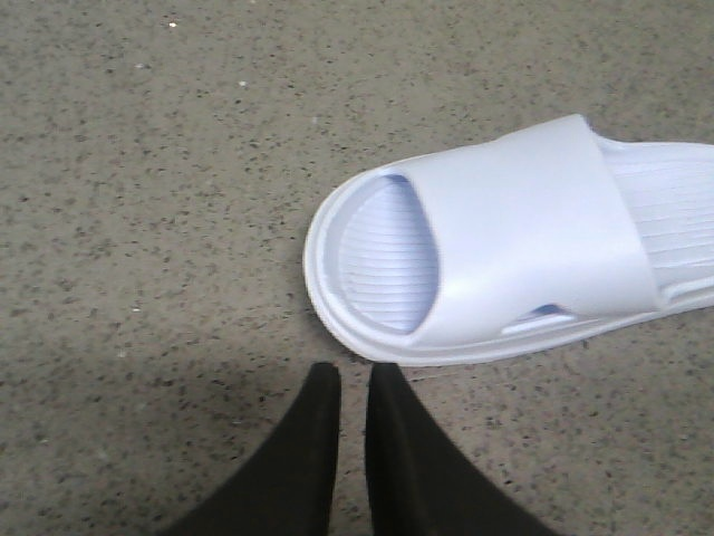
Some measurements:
Depth comparison of the spot at (x=164, y=251) and the spot at (x=421, y=106): the farther is the spot at (x=421, y=106).
The spot at (x=507, y=217) is at a depth of 21.5 cm.
From the spot at (x=635, y=58) to the spot at (x=164, y=251) it is 29.9 cm.
Comparing the spot at (x=186, y=402) and the spot at (x=63, y=68), the smaller distance from the camera belongs to the spot at (x=186, y=402).
